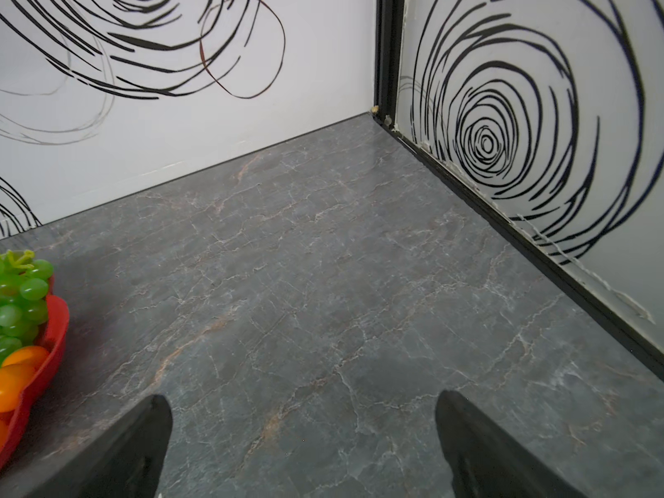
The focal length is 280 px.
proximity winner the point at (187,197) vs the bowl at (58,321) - the bowl at (58,321)
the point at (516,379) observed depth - 0.211 m
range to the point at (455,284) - 0.262 m
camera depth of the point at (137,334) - 0.255 m
